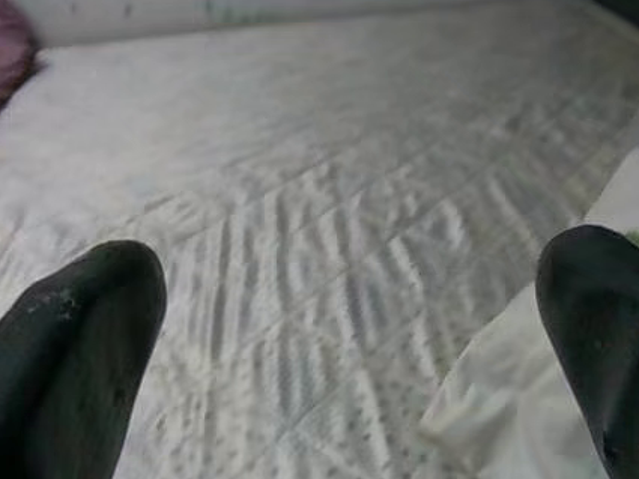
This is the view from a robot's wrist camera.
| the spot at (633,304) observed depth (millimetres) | 75 |
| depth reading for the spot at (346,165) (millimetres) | 856 |
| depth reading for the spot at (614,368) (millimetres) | 79 |
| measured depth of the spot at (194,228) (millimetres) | 761 |
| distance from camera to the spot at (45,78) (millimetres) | 1241 |
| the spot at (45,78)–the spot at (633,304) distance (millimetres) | 1351 |
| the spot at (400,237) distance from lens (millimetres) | 713 |
